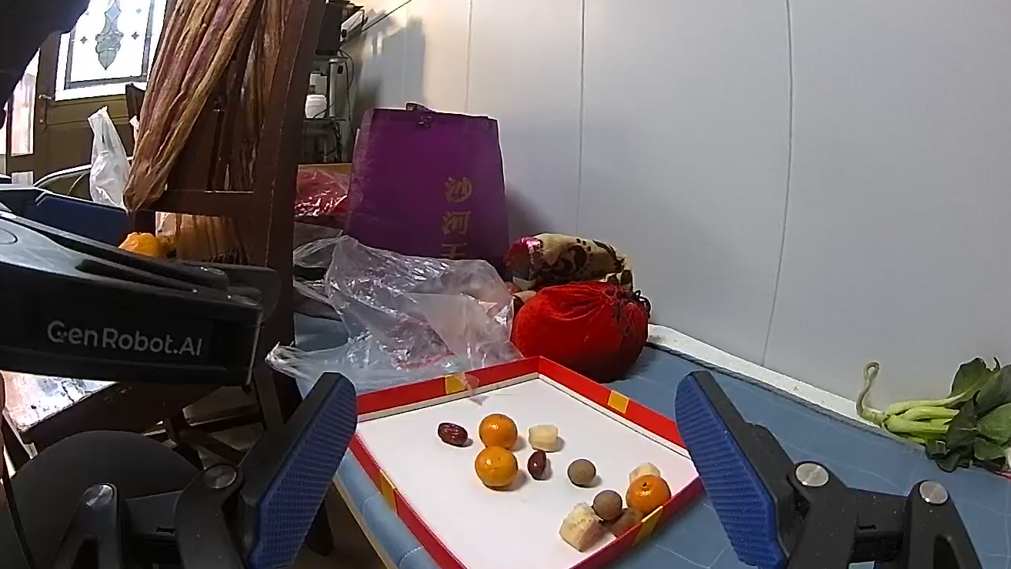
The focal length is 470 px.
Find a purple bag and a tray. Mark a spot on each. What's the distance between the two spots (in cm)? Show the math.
Purple bag: at (429, 172), depth ≈ 68.0 cm
Tray: at (498, 544), depth ≈ 29.0 cm
Difference in the image plane ≈ 34.0 cm
Depth difference = 68.0 − 29.0 = 39.0 cm
Straight-line distance = √(difference in the image plane² + depth difference²) = √(34.0² + 39.0²) = 51.7 cm
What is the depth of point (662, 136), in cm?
69.6
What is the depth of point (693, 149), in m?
0.655
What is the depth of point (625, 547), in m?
0.283
